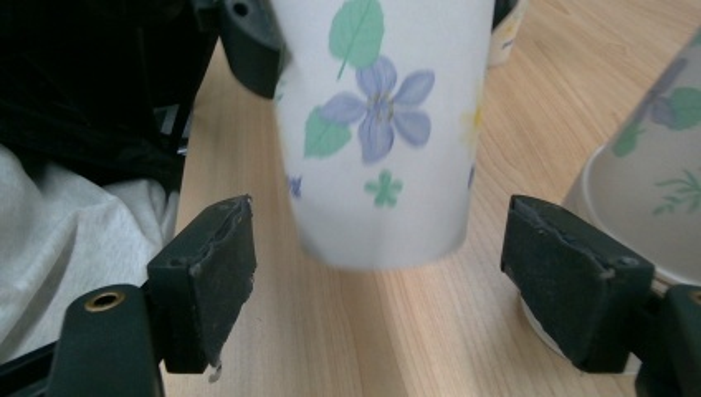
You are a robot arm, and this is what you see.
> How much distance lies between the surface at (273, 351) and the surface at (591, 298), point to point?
Around 7.0 inches, point to point.
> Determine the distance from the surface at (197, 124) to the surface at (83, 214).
Roughly 5.1 inches.
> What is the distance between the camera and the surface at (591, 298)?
Close to 2.6 inches.
